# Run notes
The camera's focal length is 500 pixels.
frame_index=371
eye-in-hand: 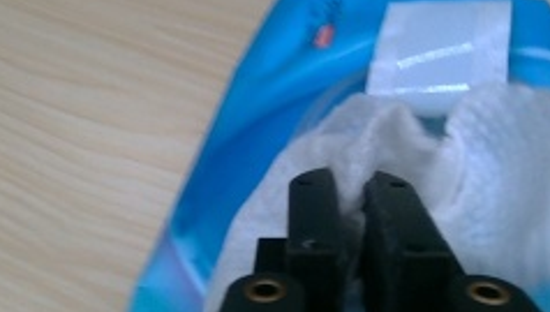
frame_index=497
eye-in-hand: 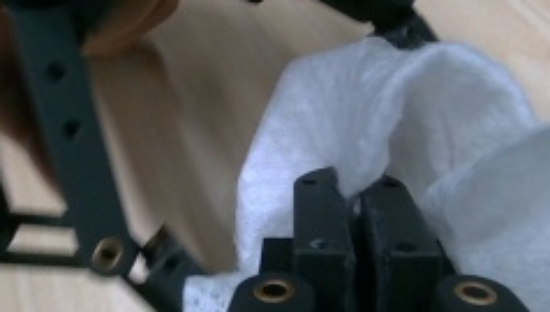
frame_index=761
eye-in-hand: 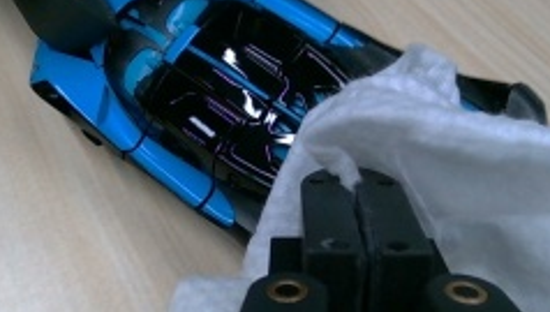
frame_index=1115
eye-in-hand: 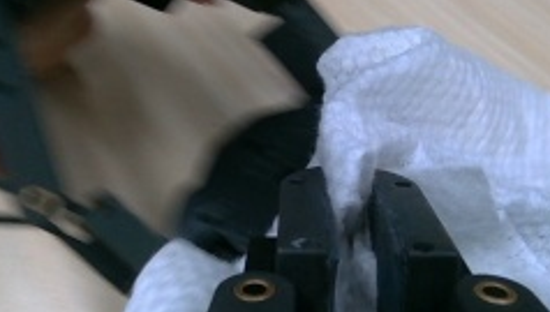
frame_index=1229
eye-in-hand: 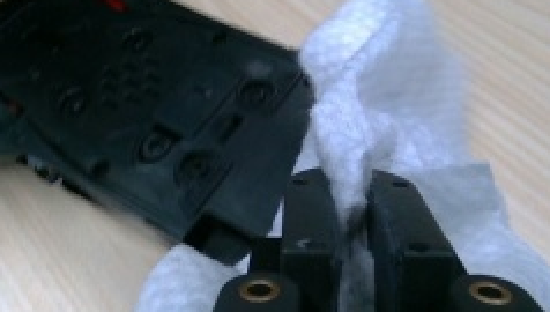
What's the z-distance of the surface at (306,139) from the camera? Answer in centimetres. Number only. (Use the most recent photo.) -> 12.6
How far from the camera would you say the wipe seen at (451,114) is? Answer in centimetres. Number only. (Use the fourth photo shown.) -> 12.3
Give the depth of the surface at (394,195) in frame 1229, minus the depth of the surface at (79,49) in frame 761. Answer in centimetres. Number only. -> -5.5
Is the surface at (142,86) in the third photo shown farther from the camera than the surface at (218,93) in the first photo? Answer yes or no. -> No.
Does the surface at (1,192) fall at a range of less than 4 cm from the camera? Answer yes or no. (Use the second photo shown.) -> No.
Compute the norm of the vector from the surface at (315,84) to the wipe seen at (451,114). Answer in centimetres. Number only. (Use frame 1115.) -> 4.3
